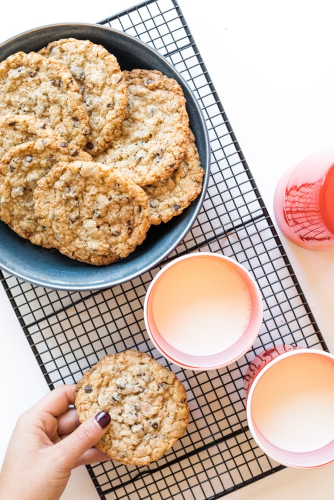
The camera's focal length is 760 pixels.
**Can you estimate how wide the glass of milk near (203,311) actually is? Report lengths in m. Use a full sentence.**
Measured across, the glass of milk near (203,311) comes to 0.084 meters.

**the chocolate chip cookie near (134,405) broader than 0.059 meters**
Yes.

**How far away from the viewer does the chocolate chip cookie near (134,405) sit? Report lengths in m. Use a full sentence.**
The picture puts the chocolate chip cookie near (134,405) at a depth of 0.559 meters.

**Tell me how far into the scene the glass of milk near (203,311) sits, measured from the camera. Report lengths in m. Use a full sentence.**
The distance between the lens and the glass of milk near (203,311) is 0.546 meters.

